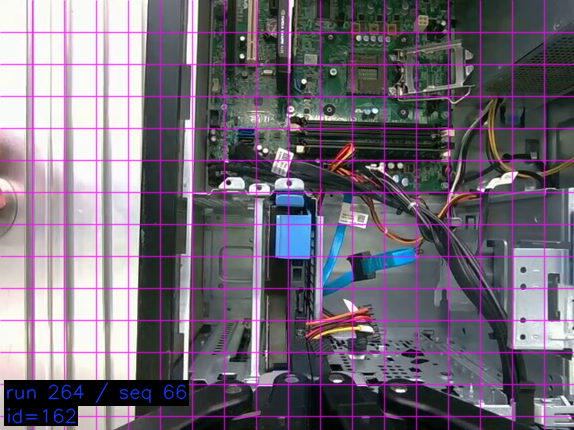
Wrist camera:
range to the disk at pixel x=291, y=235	212 mm
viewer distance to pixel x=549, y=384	225 mm
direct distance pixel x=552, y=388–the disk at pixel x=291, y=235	193 mm
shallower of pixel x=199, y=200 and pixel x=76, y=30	Pixel x=199, y=200
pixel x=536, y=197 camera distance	237 mm
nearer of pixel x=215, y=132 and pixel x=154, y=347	Pixel x=154, y=347
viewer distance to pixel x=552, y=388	224 mm
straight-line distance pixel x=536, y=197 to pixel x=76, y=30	449 mm
